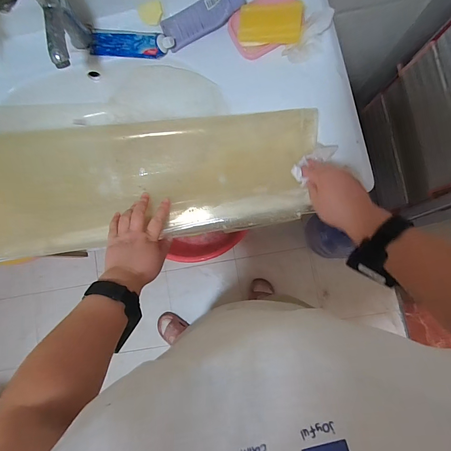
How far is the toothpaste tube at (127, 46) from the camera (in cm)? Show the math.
Endpoints: (92, 42), (174, 46)
Physical size ≈ 15.9 cm
Apparent size = √((174 − 92)² + (46 − 42)²) = 82 px
Focal length ≈ 300 px
Depth = focal length × physical size / apparent size = 300 × 15.9 / 82 = 58.2 cm
